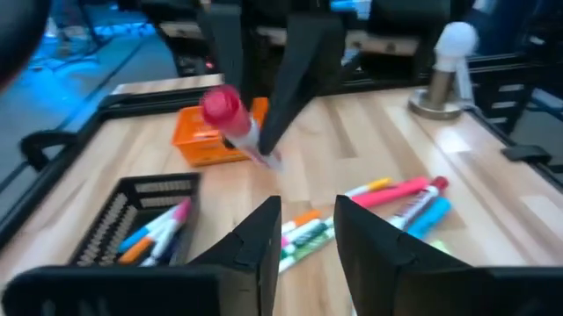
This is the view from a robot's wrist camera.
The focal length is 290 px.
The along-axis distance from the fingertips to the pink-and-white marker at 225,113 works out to 16 mm.
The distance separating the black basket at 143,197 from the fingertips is 337 mm.
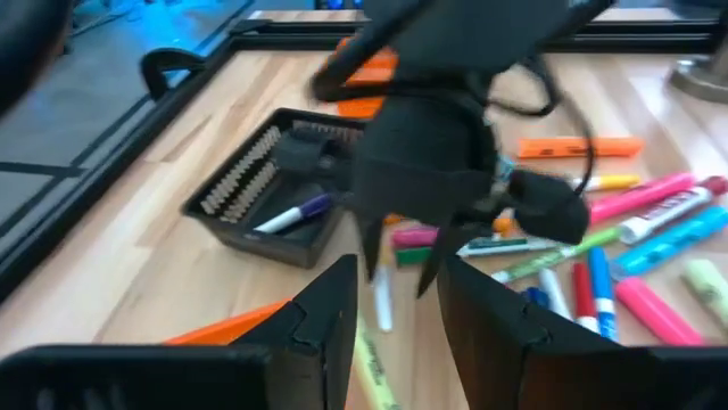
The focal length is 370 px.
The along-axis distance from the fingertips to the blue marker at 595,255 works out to 153 mm.
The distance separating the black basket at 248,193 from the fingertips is 258 mm.
